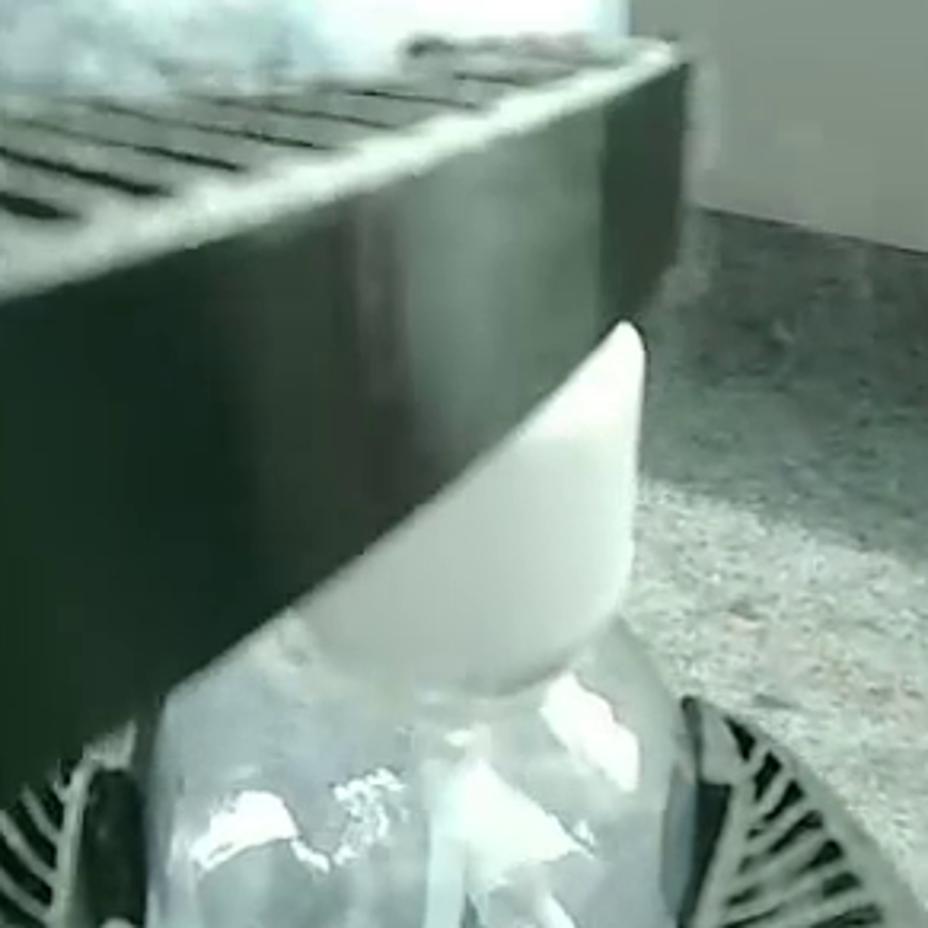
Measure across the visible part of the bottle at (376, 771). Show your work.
Actual span ≈ 4.3 cm
Opposite edges: (154, 771), (690, 771)
Span in the image = 690 - 154 = 536 px
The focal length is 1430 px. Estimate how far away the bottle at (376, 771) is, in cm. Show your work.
Depth = focal length · actual span / span in the image = 1430 · 4.3 / 536 = 11.5 cm
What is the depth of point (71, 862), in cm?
10.3
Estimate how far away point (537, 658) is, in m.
0.104
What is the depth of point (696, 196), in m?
0.476
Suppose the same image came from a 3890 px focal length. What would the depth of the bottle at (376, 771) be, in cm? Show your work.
Depth = focal length · actual span / span in the image = 3890 · 4.3 / 536 = 31.2 cm
